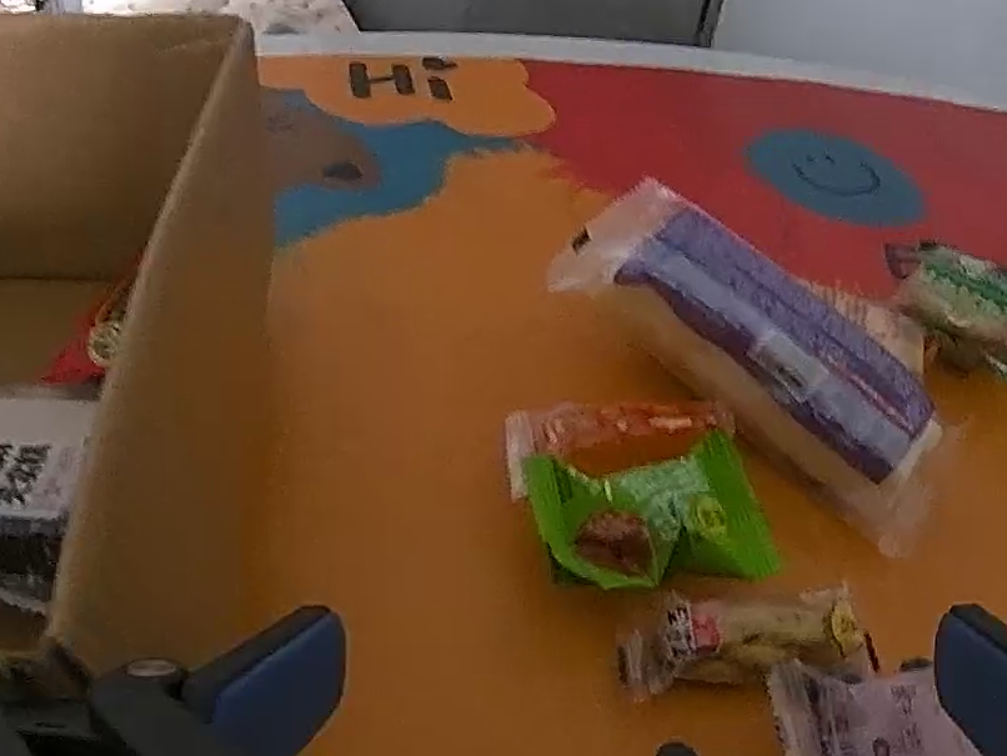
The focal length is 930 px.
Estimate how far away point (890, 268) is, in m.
0.396
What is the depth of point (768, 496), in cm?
28.4
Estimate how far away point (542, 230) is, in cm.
36.0
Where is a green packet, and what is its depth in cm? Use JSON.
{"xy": [629, 529], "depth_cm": 23.2}
